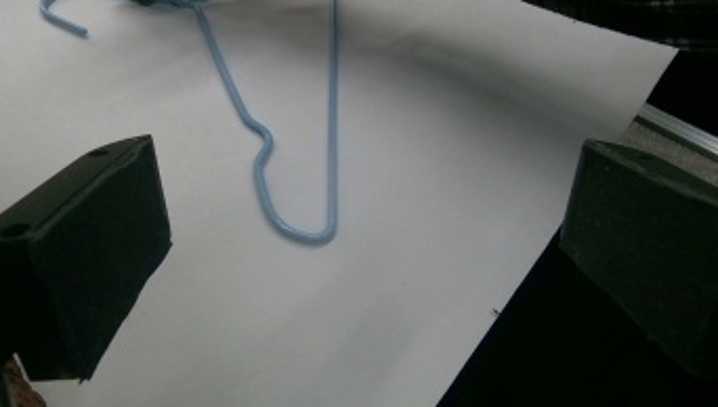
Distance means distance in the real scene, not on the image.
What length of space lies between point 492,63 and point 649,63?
0.136 meters

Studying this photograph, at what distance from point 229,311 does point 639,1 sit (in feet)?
0.867

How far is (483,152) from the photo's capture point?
0.890 ft

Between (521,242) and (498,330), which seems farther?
(521,242)

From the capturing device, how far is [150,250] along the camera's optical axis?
0.086 metres

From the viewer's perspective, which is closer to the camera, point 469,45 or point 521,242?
point 521,242

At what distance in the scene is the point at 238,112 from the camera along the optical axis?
25.8 cm

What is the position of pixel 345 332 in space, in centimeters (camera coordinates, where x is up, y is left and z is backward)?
(-5.3, 0.6, -18.6)

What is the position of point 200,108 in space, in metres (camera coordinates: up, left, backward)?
(0.055, 0.091, -0.256)

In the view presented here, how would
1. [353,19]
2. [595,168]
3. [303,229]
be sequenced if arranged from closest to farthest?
[595,168]
[303,229]
[353,19]

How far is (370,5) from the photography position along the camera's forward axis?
1.188 feet

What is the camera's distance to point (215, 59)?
0.287 meters

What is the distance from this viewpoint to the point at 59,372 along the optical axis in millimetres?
65

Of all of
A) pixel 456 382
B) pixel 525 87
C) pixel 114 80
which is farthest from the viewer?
pixel 525 87

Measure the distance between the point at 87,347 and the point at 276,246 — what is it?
0.139m

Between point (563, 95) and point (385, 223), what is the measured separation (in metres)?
0.181

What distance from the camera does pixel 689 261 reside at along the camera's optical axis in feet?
0.230

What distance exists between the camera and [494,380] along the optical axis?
185 millimetres

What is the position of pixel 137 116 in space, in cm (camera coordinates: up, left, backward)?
(4.8, 12.2, -24.4)

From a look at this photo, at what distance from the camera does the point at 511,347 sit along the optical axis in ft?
0.641

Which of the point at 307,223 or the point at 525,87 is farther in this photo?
the point at 525,87

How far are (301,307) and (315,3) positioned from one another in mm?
257

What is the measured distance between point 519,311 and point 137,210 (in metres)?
0.175
